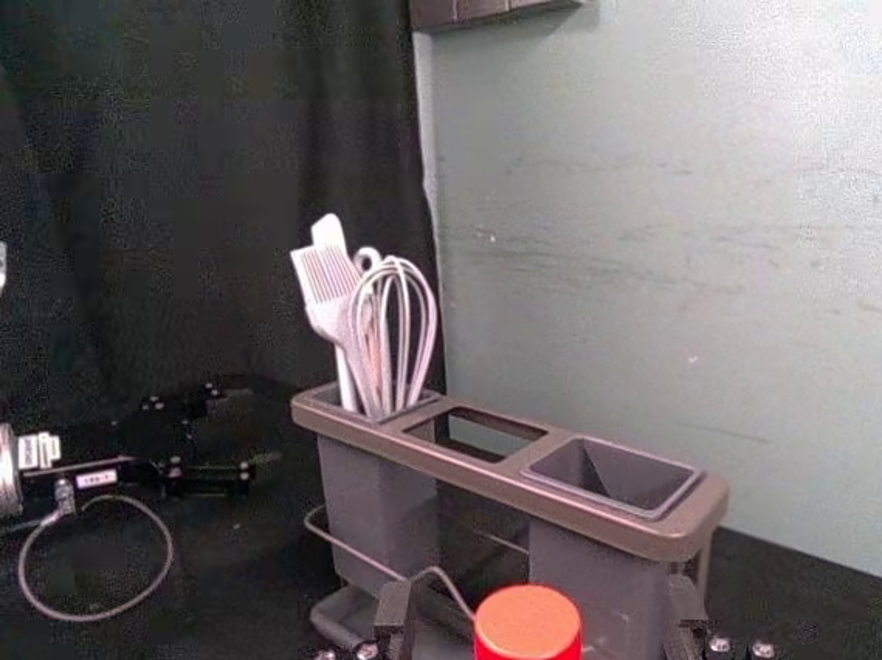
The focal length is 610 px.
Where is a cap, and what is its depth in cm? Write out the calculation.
Position in the image: (529, 626)
Edge pixels: (475, 653), (580, 653)
Apparent span = 580 − 475 = 105 px
Physical span ≈ 2.8 cm
Distance = focal length × physical span / apparent span = 610 × 2.8 / 105 = 16.3 cm
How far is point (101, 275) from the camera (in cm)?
72.1
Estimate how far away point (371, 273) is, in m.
0.320
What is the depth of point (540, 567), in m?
0.275
